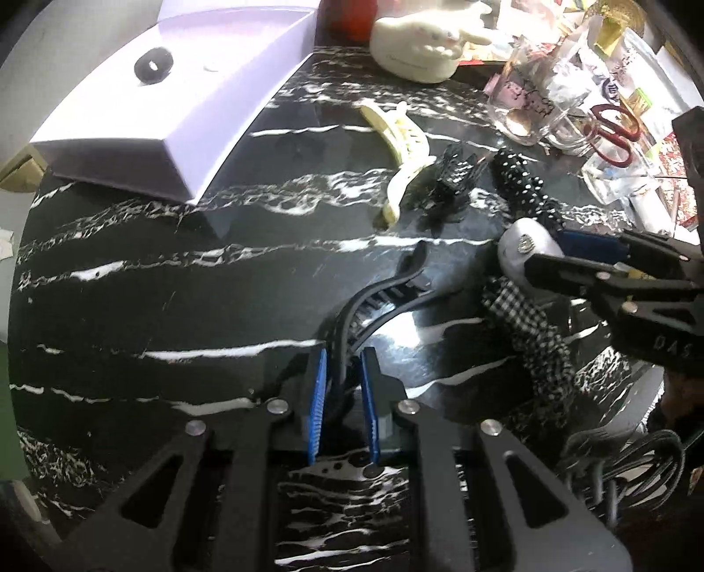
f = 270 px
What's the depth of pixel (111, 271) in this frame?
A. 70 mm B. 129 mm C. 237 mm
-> B.
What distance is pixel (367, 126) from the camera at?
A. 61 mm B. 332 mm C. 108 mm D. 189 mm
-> D.
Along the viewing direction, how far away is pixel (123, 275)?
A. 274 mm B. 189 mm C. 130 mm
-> C.
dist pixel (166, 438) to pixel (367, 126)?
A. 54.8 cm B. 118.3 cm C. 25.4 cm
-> C.
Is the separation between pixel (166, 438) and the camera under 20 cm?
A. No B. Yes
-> B.
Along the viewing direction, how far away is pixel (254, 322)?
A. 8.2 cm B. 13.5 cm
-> B.
